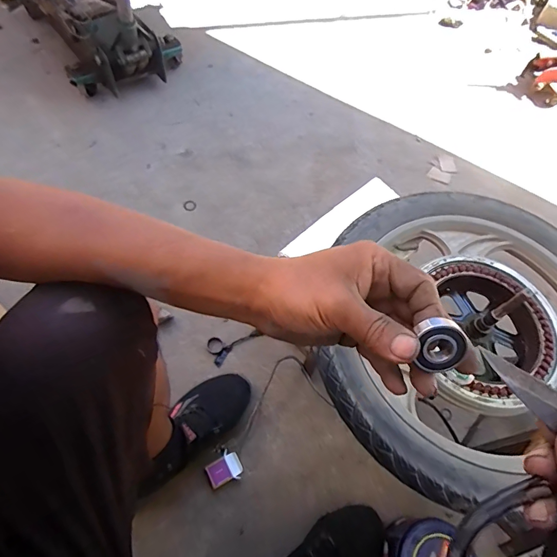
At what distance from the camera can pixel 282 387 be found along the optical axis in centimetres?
76.0

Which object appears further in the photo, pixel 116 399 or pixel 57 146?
pixel 57 146

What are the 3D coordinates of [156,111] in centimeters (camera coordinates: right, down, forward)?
(-33.0, -45.4, 106.4)

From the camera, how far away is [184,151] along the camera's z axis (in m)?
1.015

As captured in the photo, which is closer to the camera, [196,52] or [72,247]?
[72,247]

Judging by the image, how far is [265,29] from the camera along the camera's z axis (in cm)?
129.9

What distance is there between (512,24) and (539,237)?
50.01 inches

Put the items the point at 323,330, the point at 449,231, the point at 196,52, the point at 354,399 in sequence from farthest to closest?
the point at 196,52 > the point at 449,231 > the point at 354,399 > the point at 323,330

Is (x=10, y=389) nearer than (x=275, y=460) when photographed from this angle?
Yes

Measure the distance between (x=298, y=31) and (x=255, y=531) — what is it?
4.567 feet

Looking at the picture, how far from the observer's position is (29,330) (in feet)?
0.901

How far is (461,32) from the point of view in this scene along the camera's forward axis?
1.378m

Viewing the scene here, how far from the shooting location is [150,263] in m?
0.269

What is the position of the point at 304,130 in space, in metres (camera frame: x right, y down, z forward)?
(0.074, -0.412, 1.095)

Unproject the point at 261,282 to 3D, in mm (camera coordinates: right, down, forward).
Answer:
(-11, 3, 260)

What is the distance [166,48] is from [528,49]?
1209mm

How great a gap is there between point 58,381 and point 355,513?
0.558 meters

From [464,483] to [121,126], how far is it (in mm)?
1066

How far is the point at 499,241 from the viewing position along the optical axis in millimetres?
602

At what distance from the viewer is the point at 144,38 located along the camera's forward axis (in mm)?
982

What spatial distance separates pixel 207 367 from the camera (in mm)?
774

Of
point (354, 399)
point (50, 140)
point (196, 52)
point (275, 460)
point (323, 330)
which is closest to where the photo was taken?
point (323, 330)

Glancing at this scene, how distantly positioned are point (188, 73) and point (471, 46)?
0.970 metres
